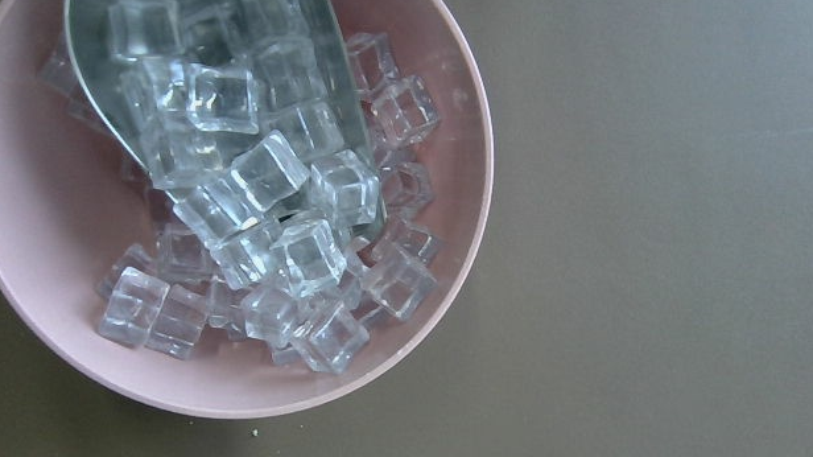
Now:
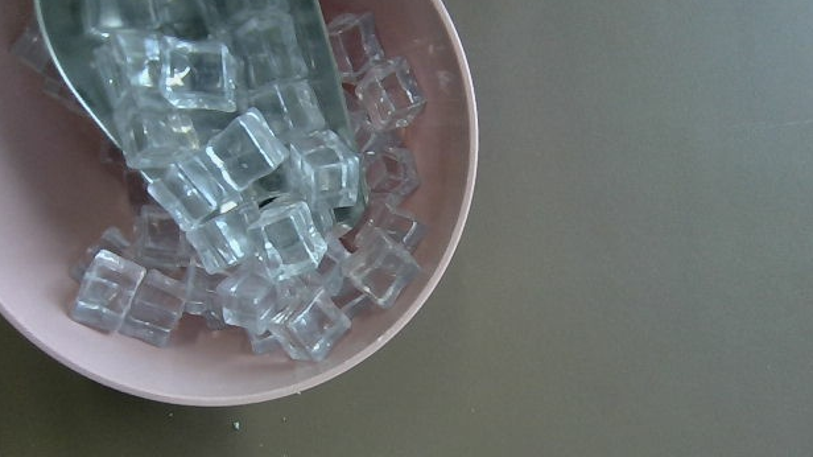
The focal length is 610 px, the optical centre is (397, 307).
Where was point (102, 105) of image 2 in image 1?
[129, 128]
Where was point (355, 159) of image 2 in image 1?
[375, 178]
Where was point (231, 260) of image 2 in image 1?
[254, 276]
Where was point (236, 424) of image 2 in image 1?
[255, 432]
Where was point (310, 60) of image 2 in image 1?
[330, 81]
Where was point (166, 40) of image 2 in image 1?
[192, 66]
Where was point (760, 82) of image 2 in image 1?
[764, 92]
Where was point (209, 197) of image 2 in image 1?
[232, 216]
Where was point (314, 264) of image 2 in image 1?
[335, 280]
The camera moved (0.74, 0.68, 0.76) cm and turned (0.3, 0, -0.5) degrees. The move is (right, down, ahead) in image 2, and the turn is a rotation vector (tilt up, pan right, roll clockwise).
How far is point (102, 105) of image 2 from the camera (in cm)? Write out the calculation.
Match in image 1: (129, 128)
Lens distortion: small
With the camera's turn undone = (129, 128) rotated by (-0.3, 0, 0.5) degrees = (131, 129)
Disparity in x = 131 − 102 = 29 px
Pixels from centre = 131 − 397 = -266 px
Depth = (focal length × move right − pixels from centre × move ahead) ÷ disparity = (610 × 0.74 − (-266) × 0.76) ÷ 29 = (451.4 − (-202.16)) ÷ 29 = 653.56 ÷ 29 = 22.5 cm
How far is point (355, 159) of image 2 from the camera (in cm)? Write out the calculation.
Match in image 1: (375, 178)
Lens distortion: small
With the camera's turn undone = (375, 178) rotated by (-0.3, 0, 0.5) degrees = (376, 181)
Disparity in y = 181 − 159 = 22 px
Pixels from centre = 181 − 307 = -126 px
Depth = (focal length × move down − pixels from centre × move ahead) ÷ disparity = (610 × 0.68 − (-126) × 0.76) ÷ 22 = (414.8 − (-95.76)) ÷ 22 = 510.56 ÷ 22 = 23.2 cm
